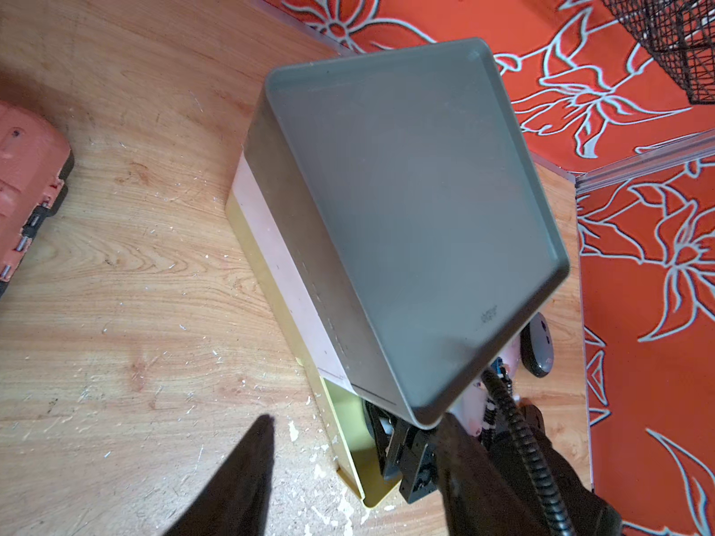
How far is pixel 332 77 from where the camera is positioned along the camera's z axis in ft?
0.554

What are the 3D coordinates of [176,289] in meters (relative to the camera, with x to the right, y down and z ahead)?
(-0.183, 0.020, 0.302)

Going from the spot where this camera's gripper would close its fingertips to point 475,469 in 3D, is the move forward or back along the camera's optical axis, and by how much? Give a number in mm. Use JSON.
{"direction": "back", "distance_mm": 24}

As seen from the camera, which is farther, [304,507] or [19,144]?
[304,507]

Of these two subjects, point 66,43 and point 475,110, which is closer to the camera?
point 475,110

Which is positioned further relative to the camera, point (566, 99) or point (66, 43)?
point (566, 99)

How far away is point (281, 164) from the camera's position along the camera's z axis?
16.3cm

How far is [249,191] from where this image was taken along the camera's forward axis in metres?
0.223

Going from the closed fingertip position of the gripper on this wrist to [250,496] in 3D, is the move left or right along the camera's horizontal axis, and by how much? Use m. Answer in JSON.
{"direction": "left", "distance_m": 0.027}

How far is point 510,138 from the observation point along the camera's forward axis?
0.808 ft

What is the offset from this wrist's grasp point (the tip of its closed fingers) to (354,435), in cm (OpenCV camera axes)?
(-0.4, 14.7, 28.2)

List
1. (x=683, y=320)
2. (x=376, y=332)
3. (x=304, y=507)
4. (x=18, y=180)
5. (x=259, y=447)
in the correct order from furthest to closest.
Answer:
1. (x=683, y=320)
2. (x=304, y=507)
3. (x=18, y=180)
4. (x=376, y=332)
5. (x=259, y=447)

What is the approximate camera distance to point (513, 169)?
0.798ft

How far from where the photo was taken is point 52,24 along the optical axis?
0.273 metres

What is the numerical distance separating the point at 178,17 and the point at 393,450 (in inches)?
19.73

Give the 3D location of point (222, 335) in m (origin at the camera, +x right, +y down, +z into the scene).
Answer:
(-0.143, 0.067, 0.319)

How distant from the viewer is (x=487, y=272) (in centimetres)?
21.4

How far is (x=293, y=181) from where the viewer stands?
16.1cm

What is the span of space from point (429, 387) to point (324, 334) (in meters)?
0.085

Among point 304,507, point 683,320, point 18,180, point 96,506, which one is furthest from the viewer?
point 683,320

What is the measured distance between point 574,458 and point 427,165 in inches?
27.09

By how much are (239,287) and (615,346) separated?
0.804 m

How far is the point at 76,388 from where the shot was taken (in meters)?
0.260

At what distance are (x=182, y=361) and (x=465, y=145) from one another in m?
0.315

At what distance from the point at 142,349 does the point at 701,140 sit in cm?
96.9

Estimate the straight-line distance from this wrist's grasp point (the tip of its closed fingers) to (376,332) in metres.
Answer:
0.069

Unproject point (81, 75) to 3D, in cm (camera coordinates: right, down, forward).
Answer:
(-26.5, -17.3, 28.0)
